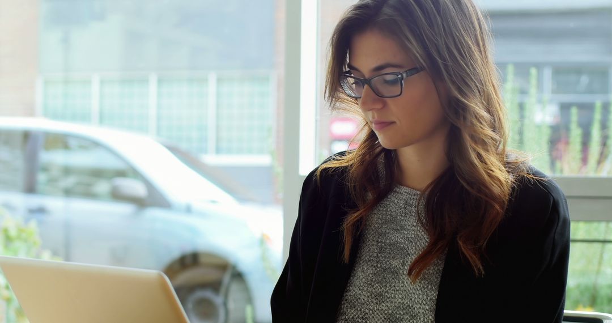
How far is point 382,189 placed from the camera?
1.42m

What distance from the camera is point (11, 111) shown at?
262 centimetres

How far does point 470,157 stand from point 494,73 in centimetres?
22

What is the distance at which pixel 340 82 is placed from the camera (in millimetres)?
1402

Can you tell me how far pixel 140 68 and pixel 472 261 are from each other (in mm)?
1792

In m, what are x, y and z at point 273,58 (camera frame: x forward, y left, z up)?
(2.41, 0.13, 0.43)

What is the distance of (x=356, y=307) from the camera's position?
1348mm

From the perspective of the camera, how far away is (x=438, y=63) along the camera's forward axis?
48.8 inches

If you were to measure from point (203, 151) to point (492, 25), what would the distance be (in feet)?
4.17

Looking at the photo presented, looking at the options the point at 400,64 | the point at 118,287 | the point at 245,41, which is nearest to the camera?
the point at 118,287

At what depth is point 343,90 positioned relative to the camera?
139 centimetres

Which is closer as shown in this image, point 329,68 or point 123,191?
point 329,68

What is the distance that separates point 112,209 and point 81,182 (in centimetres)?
20

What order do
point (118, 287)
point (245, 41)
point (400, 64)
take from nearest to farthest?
point (118, 287), point (400, 64), point (245, 41)

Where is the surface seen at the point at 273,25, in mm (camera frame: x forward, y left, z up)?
(2375, 130, 553)

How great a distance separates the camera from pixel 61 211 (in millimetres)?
2586

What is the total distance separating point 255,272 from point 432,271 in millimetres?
1268

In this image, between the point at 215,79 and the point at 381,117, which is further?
the point at 215,79

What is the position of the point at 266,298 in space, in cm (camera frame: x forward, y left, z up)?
(244, 16, -58)

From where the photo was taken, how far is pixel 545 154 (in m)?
1.90

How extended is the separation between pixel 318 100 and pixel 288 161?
10.0 inches

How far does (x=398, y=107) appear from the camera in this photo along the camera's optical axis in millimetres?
1265

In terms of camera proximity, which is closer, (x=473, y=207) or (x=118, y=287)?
(x=118, y=287)
